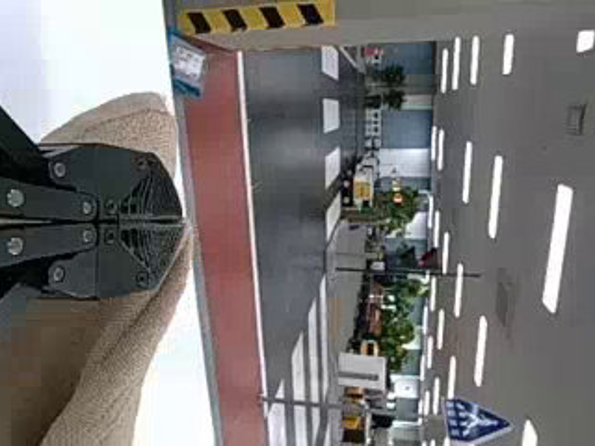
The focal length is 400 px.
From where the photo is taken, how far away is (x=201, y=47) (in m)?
2.412

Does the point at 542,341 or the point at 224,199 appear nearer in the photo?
the point at 224,199

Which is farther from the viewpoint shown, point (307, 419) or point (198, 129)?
point (307, 419)

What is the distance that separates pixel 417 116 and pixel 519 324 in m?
10.090

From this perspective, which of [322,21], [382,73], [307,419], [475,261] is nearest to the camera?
[322,21]

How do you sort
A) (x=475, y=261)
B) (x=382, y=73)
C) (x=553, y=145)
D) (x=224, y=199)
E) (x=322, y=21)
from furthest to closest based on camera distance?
1. (x=382, y=73)
2. (x=475, y=261)
3. (x=553, y=145)
4. (x=224, y=199)
5. (x=322, y=21)

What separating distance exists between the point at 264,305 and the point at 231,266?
88.2 centimetres

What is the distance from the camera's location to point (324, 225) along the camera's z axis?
6.781 m

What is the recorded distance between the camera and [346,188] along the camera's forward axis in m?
9.236

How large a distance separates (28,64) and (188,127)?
2033mm

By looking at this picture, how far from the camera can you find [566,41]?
3.684 metres

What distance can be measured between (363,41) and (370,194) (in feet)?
21.677

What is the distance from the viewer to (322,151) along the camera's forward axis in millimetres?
6517

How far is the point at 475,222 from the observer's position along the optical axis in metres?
7.606

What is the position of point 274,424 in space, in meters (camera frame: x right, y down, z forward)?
(-0.230, 2.024, 4.045)

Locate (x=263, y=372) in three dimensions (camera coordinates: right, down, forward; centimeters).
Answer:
(-31.0, 136.8, 369.8)

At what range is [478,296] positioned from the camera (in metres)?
7.186

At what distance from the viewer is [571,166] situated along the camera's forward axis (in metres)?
3.537

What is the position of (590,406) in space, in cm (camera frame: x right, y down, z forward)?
(238.9, 149.7, 315.1)

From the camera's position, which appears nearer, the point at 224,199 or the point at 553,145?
the point at 224,199

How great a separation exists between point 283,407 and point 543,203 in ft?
11.693

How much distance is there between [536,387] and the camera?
4332 millimetres

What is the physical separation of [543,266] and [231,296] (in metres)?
3.337
